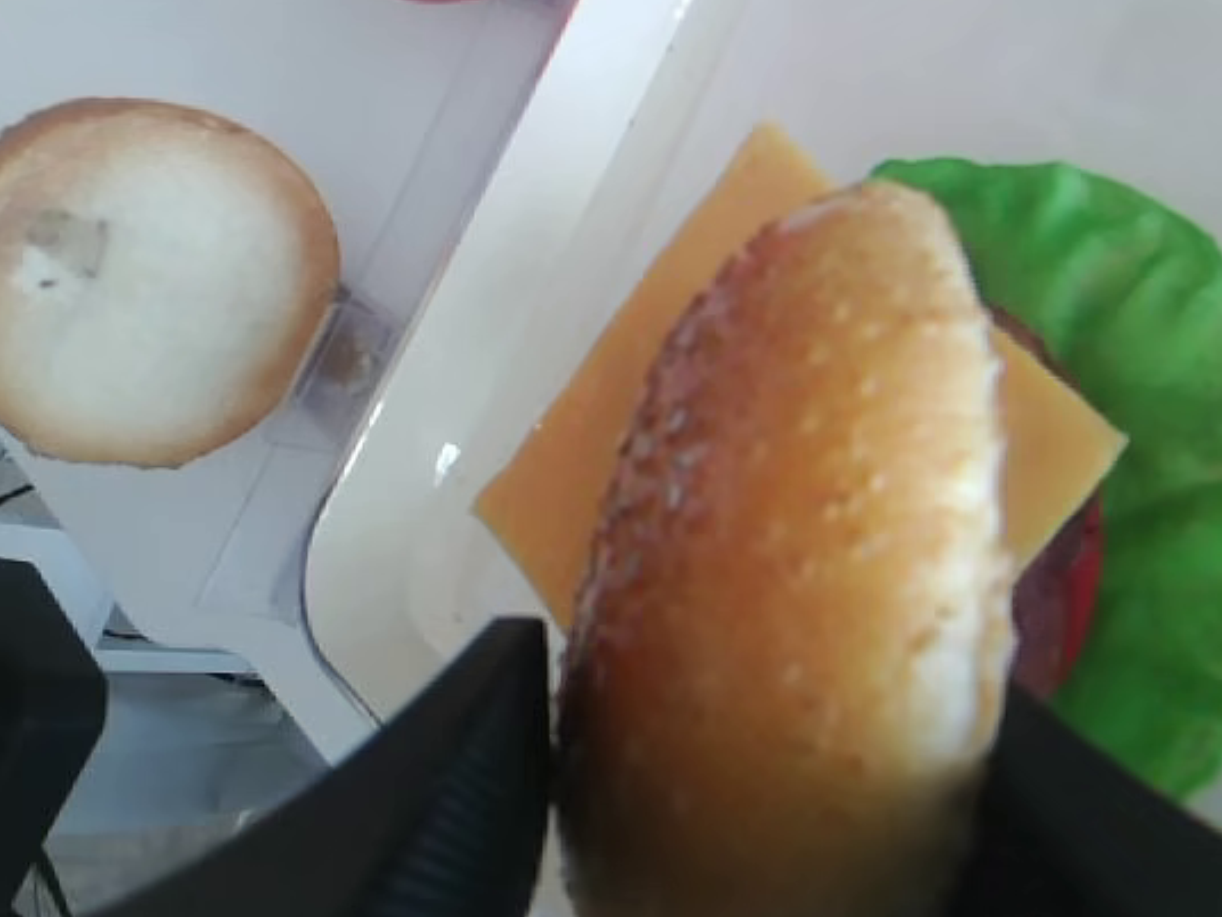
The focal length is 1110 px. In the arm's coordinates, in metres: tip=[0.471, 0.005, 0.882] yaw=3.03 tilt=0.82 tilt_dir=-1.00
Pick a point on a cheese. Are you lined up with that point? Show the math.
Cheese: pixel (541, 507)
Going straight down, the gripper lands at: (718, 690)
Gap right in the image ≈ -0.067 m
Gap up in the image ≈ 0.034 m
Image right, in the arm's axes = (cos(yaw), sin(yaw)) = (cos(3.03), sin(3.03)) = (-0.994, 0.111)
Image up, in the arm's axes = (-sin(yaw), cos(yaw)) = (-0.111, -0.994)
Move = gap right × image right + gap up × image up = -0.067 × (-0.994, 0.111) + 0.034 × (-0.111, -0.994) = (0.063, -0.041) m
Target = tip + move = (0.471, 0.005) + (0.063, -0.041) = (0.534, -0.036) m
Distance to move = √(0.063² + (-0.041)²) = 0.075 m
Lined up (within 0.02 m)? 0.075 ≥ 0.02, so no
